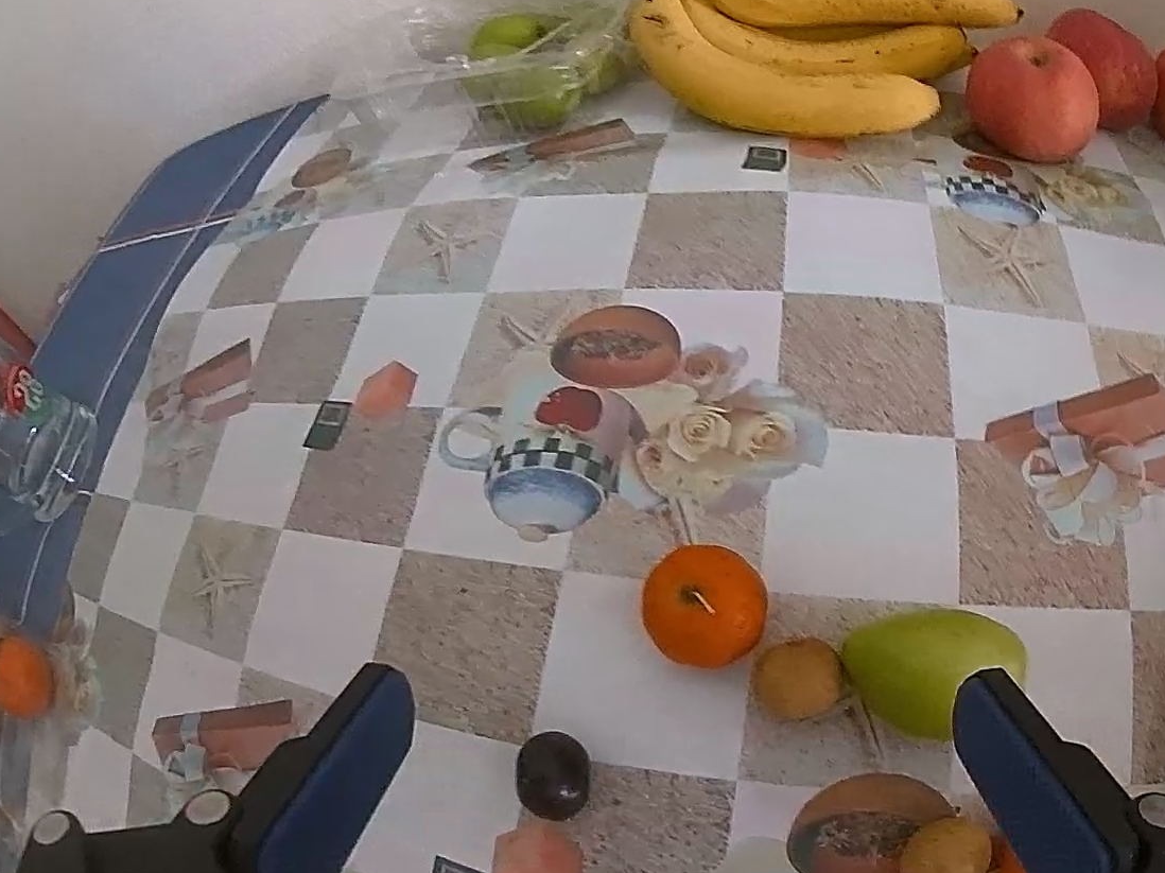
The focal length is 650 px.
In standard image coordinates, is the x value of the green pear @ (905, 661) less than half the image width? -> No.
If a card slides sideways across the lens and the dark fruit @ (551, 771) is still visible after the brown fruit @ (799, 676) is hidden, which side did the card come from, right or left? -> Right.
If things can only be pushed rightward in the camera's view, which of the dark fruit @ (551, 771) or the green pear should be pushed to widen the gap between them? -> The green pear.
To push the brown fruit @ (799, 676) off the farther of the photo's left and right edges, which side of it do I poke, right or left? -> Right.
